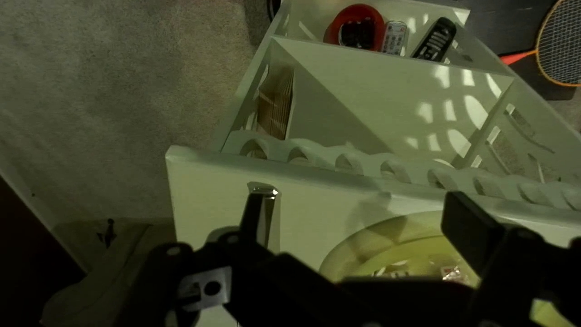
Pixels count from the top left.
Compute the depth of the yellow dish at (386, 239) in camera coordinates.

Approximately 252 mm

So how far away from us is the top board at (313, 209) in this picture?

Approximately 242 mm

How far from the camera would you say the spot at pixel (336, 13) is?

Approximately 754 mm

